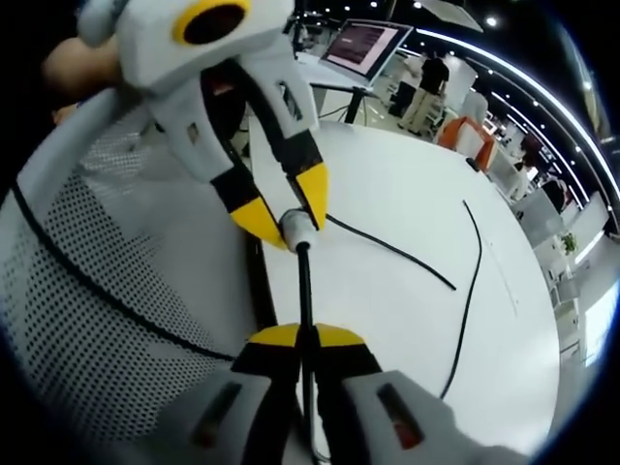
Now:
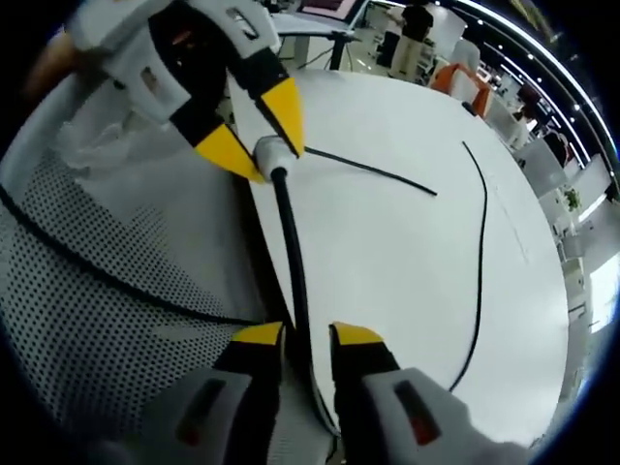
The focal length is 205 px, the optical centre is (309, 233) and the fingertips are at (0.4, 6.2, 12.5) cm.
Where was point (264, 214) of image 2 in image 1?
[273, 268]
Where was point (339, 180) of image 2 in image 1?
[350, 251]
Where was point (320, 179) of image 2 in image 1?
[334, 248]
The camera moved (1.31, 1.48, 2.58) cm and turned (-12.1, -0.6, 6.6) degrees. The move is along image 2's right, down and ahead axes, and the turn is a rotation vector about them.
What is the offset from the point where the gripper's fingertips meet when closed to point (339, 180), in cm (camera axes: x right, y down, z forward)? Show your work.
In image 1: (350, 251)
Lens distortion: too large to triangulate
Estimated depth ≈ 28.1 cm
Right of the camera ≈ 4.2 cm
Down from the camera ≈ -7.6 cm
Offset = (right, down, depth) - fingertips = (4.2, -7.6, 28.1) - (0.4, 6.2, 12.5) = (3.8, -13.8, 15.6) cm
Between the fingers? no
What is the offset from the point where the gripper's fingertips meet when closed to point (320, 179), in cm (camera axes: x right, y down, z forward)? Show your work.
In image 1: (334, 248)
Lens distortion: too large to triangulate
Estimated depth ≈ 27.6 cm
Right of the camera ≈ 1.4 cm
Down from the camera ≈ -7.5 cm
Offset = (right, down, depth) - fingertips = (1.4, -7.5, 27.6) - (0.4, 6.2, 12.5) = (1.0, -13.7, 15.1) cm
Between the fingers? no
